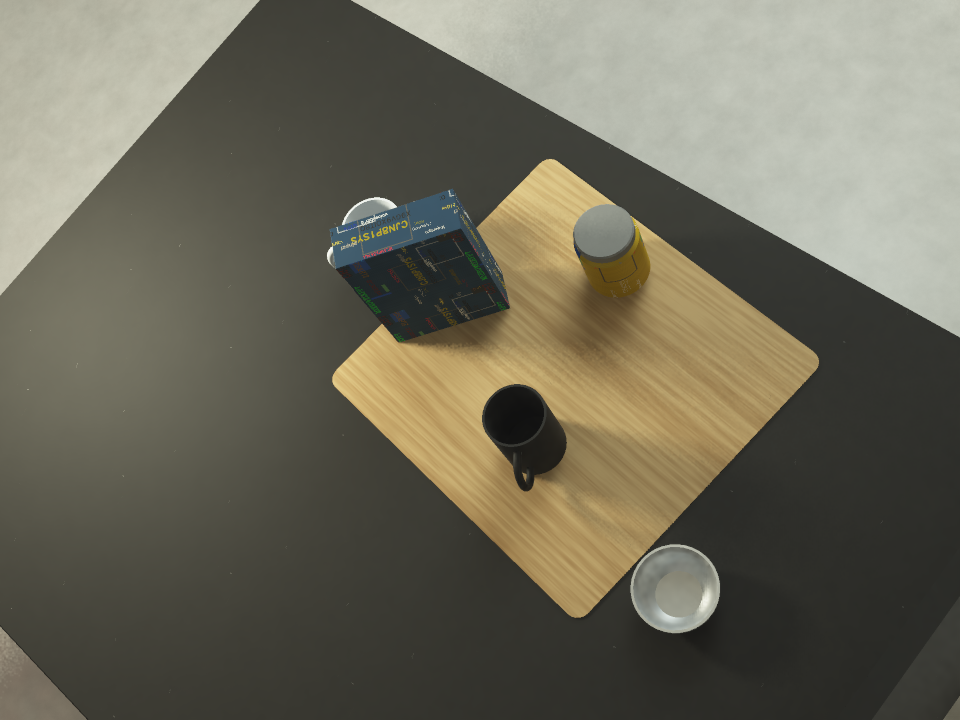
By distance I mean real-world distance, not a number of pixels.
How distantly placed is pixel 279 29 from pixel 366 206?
452 millimetres

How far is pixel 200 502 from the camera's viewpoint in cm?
169.2

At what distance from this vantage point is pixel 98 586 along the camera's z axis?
1.69m

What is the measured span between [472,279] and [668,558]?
1.369 feet

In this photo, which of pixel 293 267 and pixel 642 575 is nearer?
pixel 642 575

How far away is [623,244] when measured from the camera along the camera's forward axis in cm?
153.5

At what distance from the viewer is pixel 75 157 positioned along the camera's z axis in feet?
9.40

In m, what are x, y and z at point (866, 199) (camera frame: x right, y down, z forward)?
(0.696, -0.289, 2.286)

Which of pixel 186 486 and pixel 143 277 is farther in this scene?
pixel 143 277

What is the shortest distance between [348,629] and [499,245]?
21.37 inches

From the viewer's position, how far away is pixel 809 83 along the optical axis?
2.41m

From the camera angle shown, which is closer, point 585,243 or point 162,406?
point 585,243

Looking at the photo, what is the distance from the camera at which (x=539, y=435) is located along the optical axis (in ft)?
4.85

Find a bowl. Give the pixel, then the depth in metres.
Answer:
[675, 588], 1.467 metres

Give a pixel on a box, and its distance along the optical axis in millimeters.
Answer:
[420,266], 1533 millimeters

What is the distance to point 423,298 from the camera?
1.60 metres

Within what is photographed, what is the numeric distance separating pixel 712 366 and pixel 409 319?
392 millimetres

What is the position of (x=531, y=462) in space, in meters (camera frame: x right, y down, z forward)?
(0.062, 0.123, 1.529)

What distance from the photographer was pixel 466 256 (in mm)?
1532
